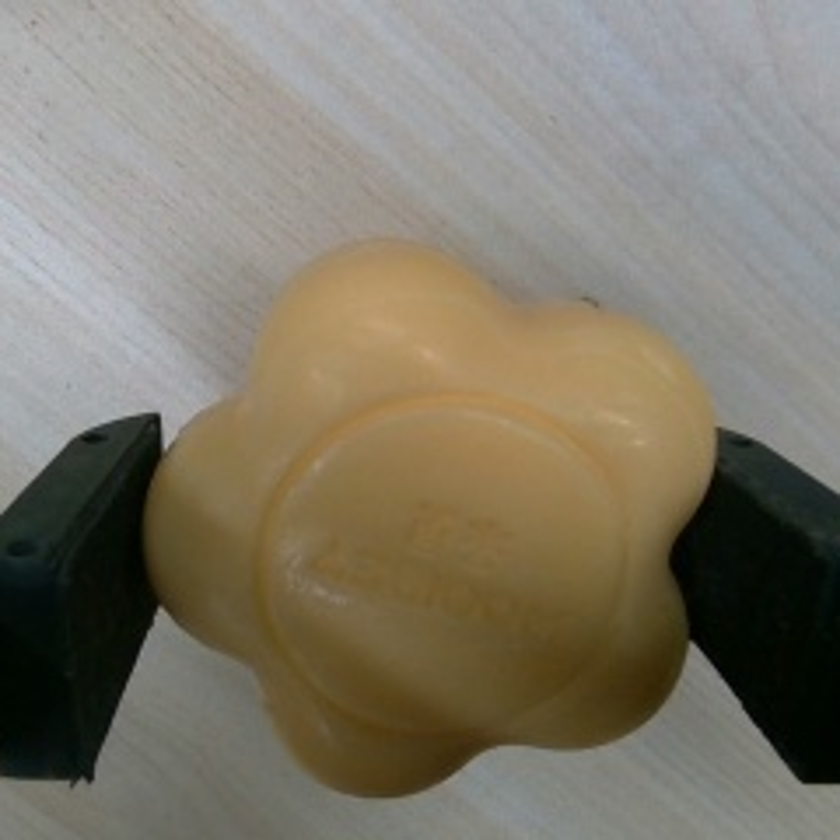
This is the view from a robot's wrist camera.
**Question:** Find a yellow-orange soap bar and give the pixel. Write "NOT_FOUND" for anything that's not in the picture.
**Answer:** 435,516

